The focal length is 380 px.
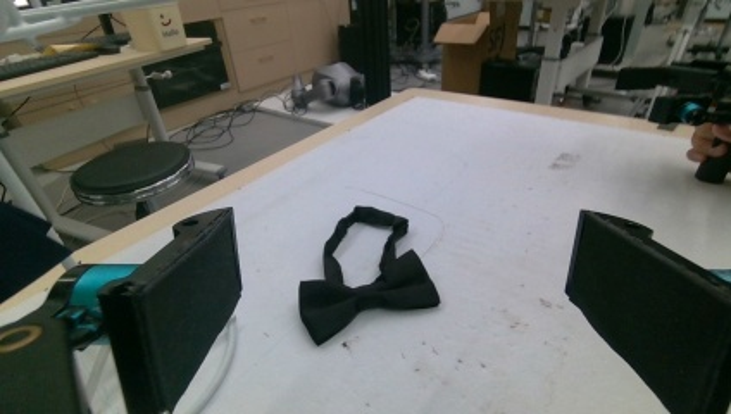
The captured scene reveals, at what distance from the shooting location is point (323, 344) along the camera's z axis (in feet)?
0.830

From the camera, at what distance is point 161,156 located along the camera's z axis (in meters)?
1.100

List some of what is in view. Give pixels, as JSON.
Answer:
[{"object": "loose bow tie", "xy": [369, 290]}]

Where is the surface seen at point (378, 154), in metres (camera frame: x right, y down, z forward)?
(0.016, -0.069, 0.494)

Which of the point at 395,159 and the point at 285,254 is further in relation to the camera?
the point at 395,159

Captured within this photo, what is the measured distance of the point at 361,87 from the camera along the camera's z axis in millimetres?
2464

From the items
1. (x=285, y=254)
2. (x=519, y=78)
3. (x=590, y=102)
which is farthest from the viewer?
(x=590, y=102)

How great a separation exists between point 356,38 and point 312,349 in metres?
3.169

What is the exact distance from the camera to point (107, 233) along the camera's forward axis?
142.2cm

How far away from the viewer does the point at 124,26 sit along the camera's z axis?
1.720 m

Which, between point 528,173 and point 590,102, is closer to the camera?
point 528,173

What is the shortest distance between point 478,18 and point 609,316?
2.546 metres

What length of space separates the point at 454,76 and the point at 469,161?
2.003 meters

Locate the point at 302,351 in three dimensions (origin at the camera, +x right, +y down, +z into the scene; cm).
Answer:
(-4.2, 9.6, 24.9)

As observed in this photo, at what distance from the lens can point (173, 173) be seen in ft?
3.441

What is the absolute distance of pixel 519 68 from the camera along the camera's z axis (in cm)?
198.8

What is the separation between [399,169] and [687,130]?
39.8 cm

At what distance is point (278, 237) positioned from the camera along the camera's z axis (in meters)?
0.356
